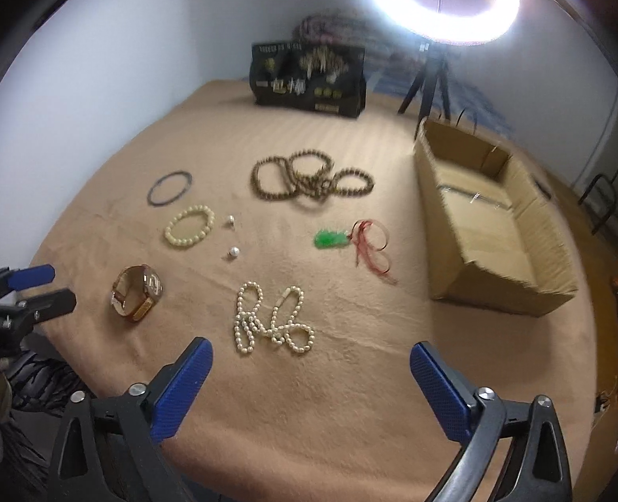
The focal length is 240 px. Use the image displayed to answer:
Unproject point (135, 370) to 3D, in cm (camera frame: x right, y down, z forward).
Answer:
(-15.6, 10.3, 15.7)

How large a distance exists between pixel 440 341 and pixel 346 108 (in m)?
0.409

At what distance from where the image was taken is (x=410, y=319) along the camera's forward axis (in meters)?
0.184

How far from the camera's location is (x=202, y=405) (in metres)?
0.146

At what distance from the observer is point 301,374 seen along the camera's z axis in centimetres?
16.2

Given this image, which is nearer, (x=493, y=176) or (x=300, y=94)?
(x=493, y=176)

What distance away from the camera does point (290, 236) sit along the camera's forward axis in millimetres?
236

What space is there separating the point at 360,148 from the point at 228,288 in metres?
0.270

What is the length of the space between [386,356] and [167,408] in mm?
157

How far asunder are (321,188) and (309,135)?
0.145 metres

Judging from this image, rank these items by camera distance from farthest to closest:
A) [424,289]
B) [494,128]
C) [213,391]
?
1. [494,128]
2. [424,289]
3. [213,391]

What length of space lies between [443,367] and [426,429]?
109mm

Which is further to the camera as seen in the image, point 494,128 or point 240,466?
point 494,128

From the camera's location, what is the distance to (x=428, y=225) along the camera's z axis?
0.227 meters

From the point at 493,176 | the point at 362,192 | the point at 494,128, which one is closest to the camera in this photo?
the point at 362,192

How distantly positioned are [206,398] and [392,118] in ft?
1.735

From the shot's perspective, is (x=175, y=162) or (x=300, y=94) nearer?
(x=175, y=162)

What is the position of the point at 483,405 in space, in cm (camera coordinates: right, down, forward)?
(5.7, 4.9, 5.1)

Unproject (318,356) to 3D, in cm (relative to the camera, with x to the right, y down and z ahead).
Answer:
(0.7, 7.9, 17.0)

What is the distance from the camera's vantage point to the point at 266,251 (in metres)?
0.226

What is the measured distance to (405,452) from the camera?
12.1cm

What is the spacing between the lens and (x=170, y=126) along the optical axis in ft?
1.411

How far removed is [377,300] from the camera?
0.196m
